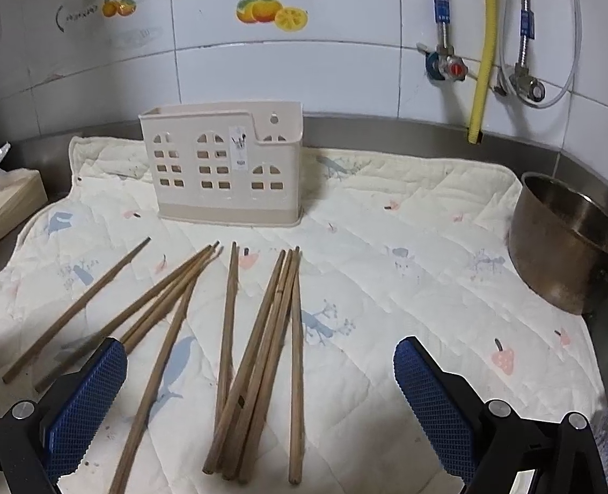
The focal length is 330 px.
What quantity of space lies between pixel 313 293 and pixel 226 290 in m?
0.082

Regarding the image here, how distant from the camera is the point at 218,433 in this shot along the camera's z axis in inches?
7.18

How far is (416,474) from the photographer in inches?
6.40

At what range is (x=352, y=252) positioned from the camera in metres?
0.363

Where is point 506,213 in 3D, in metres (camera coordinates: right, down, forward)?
(0.316, -0.050, 0.441)

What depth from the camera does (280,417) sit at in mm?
200

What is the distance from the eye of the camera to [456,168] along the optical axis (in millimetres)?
451

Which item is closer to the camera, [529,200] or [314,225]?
[529,200]

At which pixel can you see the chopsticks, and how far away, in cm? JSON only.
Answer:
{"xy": [253, 366], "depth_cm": 23.5}

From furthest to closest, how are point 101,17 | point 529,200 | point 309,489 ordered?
1. point 101,17
2. point 529,200
3. point 309,489

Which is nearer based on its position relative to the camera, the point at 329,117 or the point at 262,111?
the point at 262,111

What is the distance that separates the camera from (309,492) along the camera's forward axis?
0.156m

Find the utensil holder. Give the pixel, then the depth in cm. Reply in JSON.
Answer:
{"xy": [224, 168], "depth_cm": 36.3}

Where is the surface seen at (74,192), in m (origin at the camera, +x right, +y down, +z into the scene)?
(-0.388, -0.096, 0.460)

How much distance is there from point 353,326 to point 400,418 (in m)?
0.093

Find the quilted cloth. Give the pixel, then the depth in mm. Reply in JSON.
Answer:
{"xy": [419, 312], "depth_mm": 286}

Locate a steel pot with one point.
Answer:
(575, 243)

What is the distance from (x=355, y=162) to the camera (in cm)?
46.0

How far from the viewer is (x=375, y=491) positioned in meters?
0.156

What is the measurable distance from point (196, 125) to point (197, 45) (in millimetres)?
182

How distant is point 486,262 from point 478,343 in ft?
0.444
